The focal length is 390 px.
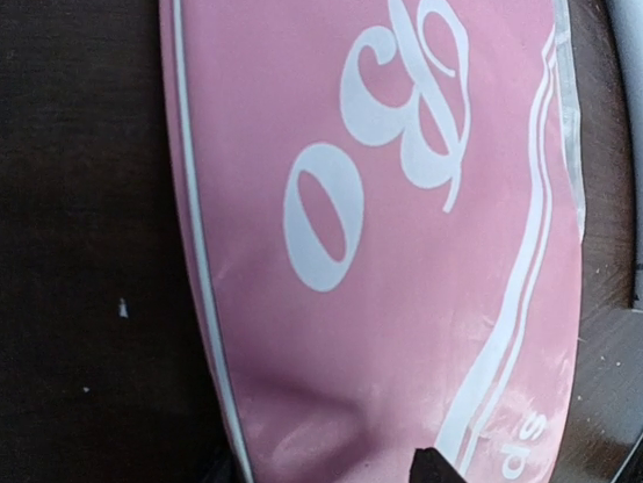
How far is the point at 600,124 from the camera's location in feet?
0.81

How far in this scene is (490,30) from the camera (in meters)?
0.15

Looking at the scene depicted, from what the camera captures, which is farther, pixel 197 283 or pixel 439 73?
pixel 439 73

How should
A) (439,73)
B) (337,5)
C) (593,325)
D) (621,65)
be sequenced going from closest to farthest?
(337,5), (439,73), (593,325), (621,65)

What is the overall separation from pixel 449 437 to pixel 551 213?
0.12 m

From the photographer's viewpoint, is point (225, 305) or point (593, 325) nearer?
point (225, 305)

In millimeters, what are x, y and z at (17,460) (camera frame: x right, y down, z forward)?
(-74, 51, 64)

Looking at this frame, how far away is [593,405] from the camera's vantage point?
0.24 metres

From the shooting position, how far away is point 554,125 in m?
0.19

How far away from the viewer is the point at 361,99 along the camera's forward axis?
4.30 inches

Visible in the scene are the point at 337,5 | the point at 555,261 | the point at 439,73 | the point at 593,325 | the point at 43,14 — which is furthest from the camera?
the point at 593,325

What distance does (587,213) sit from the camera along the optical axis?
21.7cm

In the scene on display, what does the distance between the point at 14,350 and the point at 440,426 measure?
138mm

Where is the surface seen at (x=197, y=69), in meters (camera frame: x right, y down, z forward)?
(-0.029, -0.041, 0.084)

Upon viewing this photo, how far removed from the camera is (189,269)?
8.5 cm

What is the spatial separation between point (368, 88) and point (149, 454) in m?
0.12

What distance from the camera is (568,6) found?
233 mm

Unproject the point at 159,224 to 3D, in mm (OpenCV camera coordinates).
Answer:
(-38, -4, 87)

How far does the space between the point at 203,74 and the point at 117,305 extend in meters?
0.06

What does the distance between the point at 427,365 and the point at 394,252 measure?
42 millimetres

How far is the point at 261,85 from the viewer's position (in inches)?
3.64

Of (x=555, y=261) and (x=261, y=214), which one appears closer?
(x=261, y=214)

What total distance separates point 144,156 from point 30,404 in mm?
65
